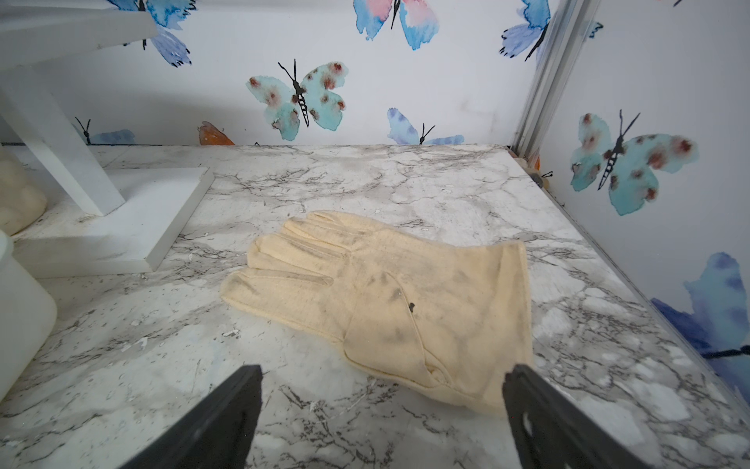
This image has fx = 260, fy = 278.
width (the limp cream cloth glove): 0.129 m
